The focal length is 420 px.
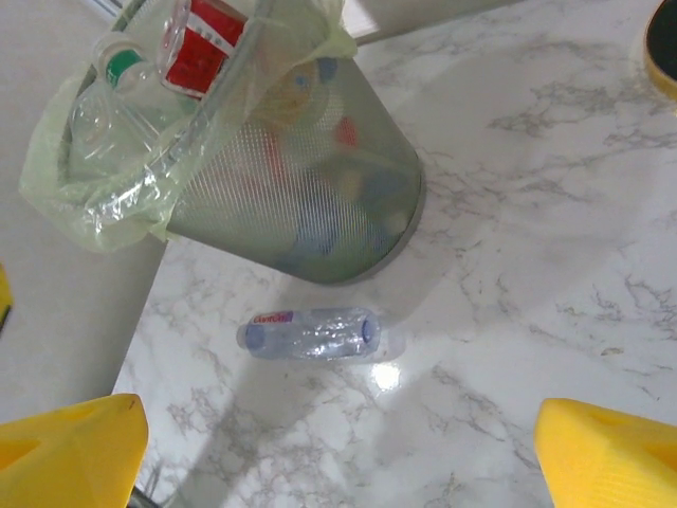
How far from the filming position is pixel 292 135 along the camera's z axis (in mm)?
293

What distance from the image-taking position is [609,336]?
0.330 meters

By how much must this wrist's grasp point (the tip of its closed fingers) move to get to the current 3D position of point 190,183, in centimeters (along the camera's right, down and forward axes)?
(-9.8, -8.5, 18.2)

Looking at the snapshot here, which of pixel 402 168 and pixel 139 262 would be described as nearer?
pixel 402 168

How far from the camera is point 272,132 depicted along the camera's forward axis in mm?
279

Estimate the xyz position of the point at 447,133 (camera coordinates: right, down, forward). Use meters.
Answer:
(0.128, -0.144, 0.485)

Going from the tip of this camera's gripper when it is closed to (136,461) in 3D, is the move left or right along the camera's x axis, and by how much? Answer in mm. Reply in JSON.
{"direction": "left", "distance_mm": 45}

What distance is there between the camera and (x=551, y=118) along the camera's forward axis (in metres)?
0.419

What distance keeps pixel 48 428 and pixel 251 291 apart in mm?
518

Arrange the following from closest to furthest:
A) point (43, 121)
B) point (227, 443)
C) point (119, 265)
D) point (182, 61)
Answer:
point (182, 61) → point (43, 121) → point (227, 443) → point (119, 265)

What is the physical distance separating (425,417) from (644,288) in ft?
0.701

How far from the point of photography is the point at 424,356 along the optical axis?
411 millimetres

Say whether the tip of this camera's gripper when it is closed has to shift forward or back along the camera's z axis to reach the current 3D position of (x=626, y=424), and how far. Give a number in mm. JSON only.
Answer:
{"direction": "back", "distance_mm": 18}

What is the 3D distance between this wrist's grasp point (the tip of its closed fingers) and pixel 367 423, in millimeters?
354

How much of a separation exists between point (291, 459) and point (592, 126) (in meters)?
0.460

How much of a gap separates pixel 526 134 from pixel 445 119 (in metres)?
0.101

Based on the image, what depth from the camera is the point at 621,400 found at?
31.1 cm

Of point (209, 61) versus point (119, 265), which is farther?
point (119, 265)

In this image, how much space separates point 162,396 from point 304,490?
0.295m

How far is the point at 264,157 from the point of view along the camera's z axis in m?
0.288

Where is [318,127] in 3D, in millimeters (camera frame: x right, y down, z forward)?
(-14, -96, 309)

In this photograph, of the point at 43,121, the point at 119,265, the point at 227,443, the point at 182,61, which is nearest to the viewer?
the point at 182,61

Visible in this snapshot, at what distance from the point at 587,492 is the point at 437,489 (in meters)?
0.332

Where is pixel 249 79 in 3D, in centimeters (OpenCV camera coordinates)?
(-5.2, -10.4, 24.4)

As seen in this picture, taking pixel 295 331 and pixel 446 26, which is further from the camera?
pixel 446 26

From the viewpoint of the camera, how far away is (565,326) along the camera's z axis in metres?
0.350

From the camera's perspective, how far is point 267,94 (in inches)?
10.14
